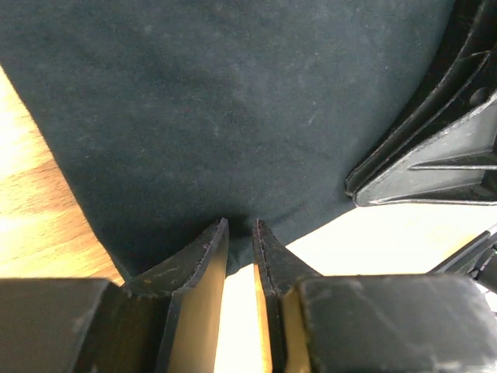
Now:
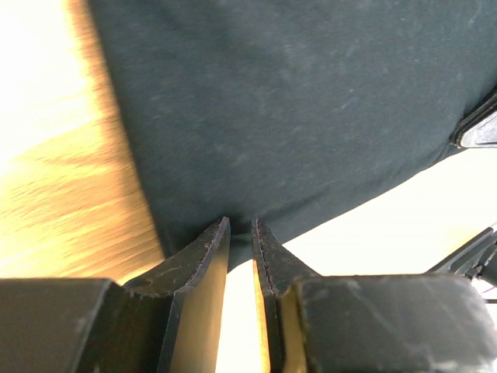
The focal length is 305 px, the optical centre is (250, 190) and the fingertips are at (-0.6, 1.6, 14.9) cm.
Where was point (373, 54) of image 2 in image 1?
[336, 65]
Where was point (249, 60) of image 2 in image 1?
[192, 84]
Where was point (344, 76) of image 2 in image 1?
[305, 90]
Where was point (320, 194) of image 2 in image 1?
[294, 210]
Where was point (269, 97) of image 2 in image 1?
[222, 120]
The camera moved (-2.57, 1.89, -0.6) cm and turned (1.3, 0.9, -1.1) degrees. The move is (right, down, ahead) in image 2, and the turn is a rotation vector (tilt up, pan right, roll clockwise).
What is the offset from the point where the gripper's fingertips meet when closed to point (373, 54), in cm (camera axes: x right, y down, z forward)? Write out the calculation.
Same point in image 1: (336, 65)
Lens distortion: small
Without the rotation = (336, 65) rotated by (-1.3, -0.9, 1.1) degrees = (332, 75)
Disparity in x = 332 - 373 = -41 px
Pixels from centre = 332 - 250 = 82 px
Depth = (focal length · move right - pixels from centre · move ahead) / disparity = (305 · (-2.57) - 82 · (-0.6)) / (-41) = (-783.85 - (-49.2)) / (-41) = -734.65 / (-41) = 17.9 cm
Right of the camera = (x - centre x) · depth / focal length = (373 - 250) · 17.9 / 305 = 7.2 cm
Down from the camera = (y - centre y) · depth / focal length = (54 - 190) · 17.9 / 305 = -8.0 cm
Offset = (right, down, depth) - fingertips = (7.2, -8.0, 17.9) - (-0.6, 1.6, 14.9) = (7.8, -9.6, 3.0) cm
Between the fingers? no
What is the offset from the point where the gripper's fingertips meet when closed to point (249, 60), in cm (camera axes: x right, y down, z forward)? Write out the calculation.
Same point in image 1: (192, 84)
Lens distortion: small
Without the rotation = (192, 84) rotated by (-1.3, -0.9, 1.1) degrees = (189, 90)
Disparity in x = 189 - 249 = -60 px
Pixels from centre = 189 - 250 = -61 px
Depth = (focal length · move right - pixels from centre · move ahead) / disparity = (305 · (-2.57) - (-61) · (-0.6)) / (-60) = (-783.85 - 36.6) / (-60) = -820.45 / (-60) = 13.7 cm
Right of the camera = (x - centre x) · depth / focal length = (249 - 250) · 13.7 / 305 = 0.0 cm
Down from the camera = (y - centre y) · depth / focal length = (60 - 190) · 13.7 / 305 = -5.8 cm
Offset = (right, down, depth) - fingertips = (0.0, -5.8, 13.7) - (-0.6, 1.6, 14.9) = (0.6, -7.4, -1.2) cm
Between the fingers? no
